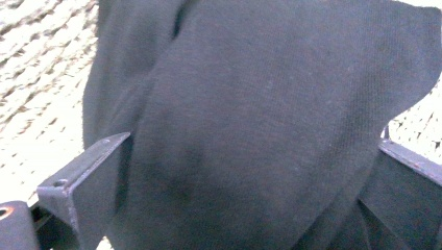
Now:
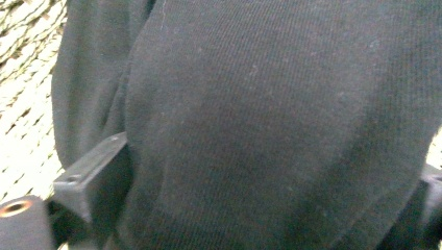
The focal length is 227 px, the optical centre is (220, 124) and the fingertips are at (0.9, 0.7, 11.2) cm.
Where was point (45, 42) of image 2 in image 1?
[74, 60]
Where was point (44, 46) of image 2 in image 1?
[72, 63]
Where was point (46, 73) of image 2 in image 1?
[72, 87]
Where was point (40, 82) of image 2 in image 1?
[67, 95]
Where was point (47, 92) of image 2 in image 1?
[73, 103]
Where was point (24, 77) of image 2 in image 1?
[53, 90]
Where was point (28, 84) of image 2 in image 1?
[56, 96]
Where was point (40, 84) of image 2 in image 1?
[66, 97]
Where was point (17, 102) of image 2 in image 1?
[46, 112]
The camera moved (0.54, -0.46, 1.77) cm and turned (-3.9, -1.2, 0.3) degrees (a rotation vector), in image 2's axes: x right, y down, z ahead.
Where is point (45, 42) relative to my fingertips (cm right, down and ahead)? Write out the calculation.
In image 1: (74, 60)
Lens distortion: small
Corrected for the turn = (74, 60) rotated by (3.9, 1.2, -0.3) degrees = (77, 45)
Shift in x = 77 - 45 = 32 px
Pixels from centre = 77 - 220 = -143 px
Depth = (focal length · move right - pixels from centre · move ahead) / shift = (227 · 0.54 - (-143) · 1.77) / 32 = (122.58 - (-253.11)) / 32 = 375.69 / 32 = 11.7 cm
Right of the camera = (x - centre x) · depth / focal length = (45 - 220) · 11.7 / 227 = -9.0 cm
Down from the camera = (y - centre y) · depth / focal length = (42 - 124) · 11.7 / 227 = -4.2 cm
From the fingertips = (right, down, depth) - fingertips = (-9.0, -4.2, 11.7) - (0.9, 0.7, 11.2) = (-9.9, -4.9, 0.5) cm
Is that point where the fingertips would close? no
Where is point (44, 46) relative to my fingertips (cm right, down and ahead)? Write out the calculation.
In image 1: (72, 63)
Lens distortion: small
Corrected for the turn = (72, 63) rotated by (3.9, 1.2, -0.3) degrees = (75, 48)
Shift in x = 75 - 44 = 31 px
Pixels from centre = 75 - 220 = -145 px
Depth = (focal length · move right - pixels from centre · move ahead) / shift = (227 · 0.54 - (-145) · 1.77) / 31 = (122.58 - (-256.65)) / 31 = 379.23 / 31 = 12.2 cm
Right of the camera = (x - centre x) · depth / focal length = (44 - 220) · 12.2 / 227 = -9.5 cm
Down from the camera = (y - centre y) · depth / focal length = (46 - 124) · 12.2 / 227 = -4.2 cm
From the fingertips = (right, down, depth) - fingertips = (-9.5, -4.2, 12.2) - (0.9, 0.7, 11.2) = (-10.4, -4.9, 1.0) cm
Is that point where the fingertips would close? no
